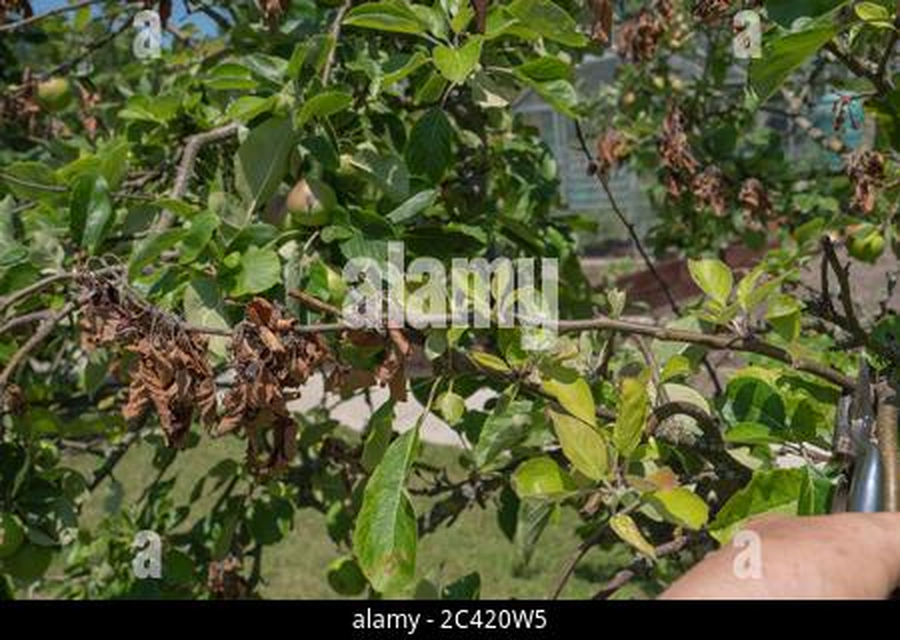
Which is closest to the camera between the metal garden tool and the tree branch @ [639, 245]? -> The metal garden tool
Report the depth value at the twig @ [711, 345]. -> 96 cm
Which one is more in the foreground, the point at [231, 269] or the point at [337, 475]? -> The point at [231, 269]
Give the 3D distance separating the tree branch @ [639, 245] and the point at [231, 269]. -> 47 cm
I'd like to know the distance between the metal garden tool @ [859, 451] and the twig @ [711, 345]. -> 14 cm
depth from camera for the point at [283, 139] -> 109 cm
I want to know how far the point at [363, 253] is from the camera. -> 109 cm
